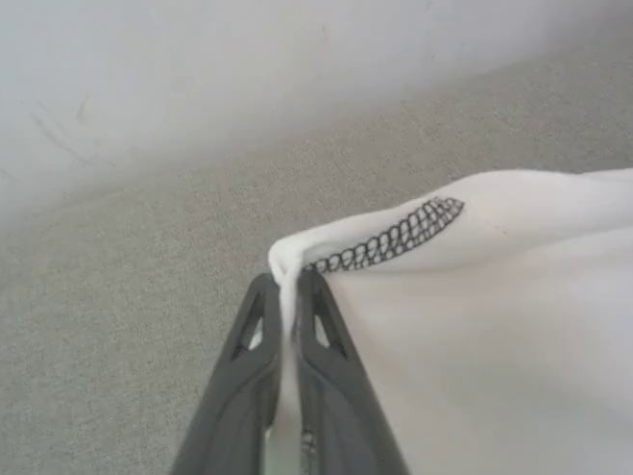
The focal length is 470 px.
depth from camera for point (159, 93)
42.1 cm

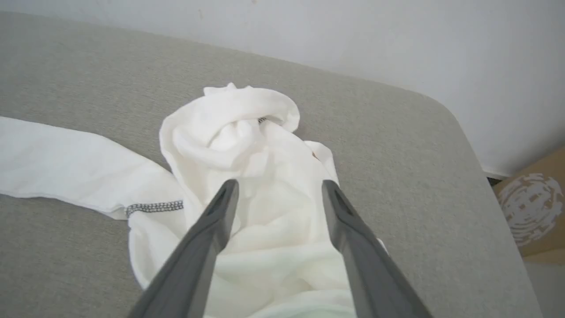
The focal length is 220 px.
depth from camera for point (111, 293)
17.1 cm

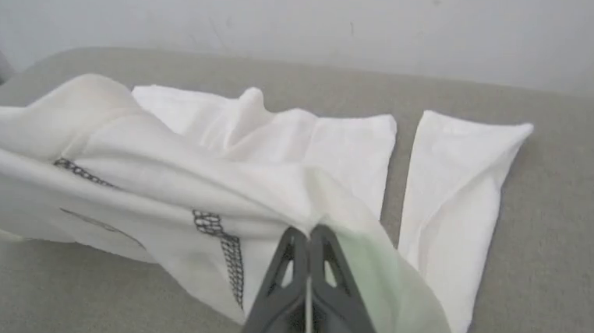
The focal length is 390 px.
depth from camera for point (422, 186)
33.5 cm

